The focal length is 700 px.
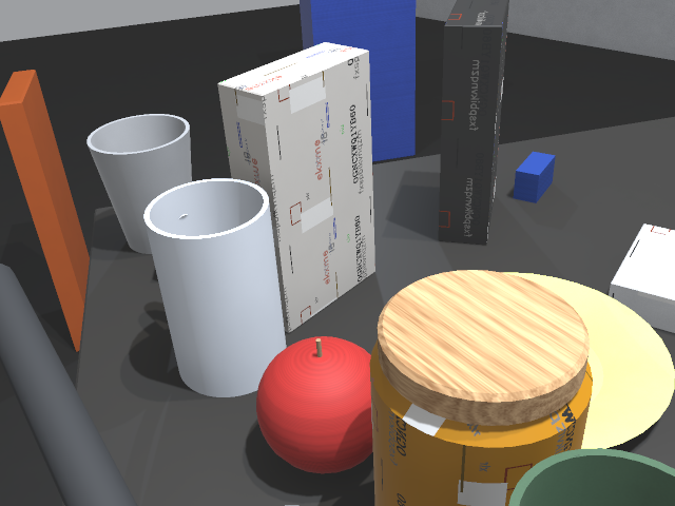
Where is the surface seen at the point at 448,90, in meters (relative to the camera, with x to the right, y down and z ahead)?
(0.077, -0.114, 0.494)

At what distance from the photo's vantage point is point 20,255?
216.3 centimetres

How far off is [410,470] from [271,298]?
16.9 centimetres

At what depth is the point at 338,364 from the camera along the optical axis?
0.349 metres

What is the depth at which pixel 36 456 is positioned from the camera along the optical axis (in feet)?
4.801

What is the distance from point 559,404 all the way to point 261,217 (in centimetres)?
19.3

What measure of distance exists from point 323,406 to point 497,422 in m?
0.114

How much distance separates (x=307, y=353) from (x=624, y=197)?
0.373m

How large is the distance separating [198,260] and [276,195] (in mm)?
72

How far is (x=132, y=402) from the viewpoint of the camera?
0.425 metres

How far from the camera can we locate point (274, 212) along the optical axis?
42.3 cm

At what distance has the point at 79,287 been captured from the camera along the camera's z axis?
65.64 inches

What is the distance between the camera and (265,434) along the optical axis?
0.356 m

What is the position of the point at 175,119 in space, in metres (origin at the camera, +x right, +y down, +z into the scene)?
(-0.131, -0.108, 0.565)

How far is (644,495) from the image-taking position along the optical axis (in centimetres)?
23.3

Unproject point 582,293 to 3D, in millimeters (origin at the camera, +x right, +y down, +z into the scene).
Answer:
(162, 27, 471)

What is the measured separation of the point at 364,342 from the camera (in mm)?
462
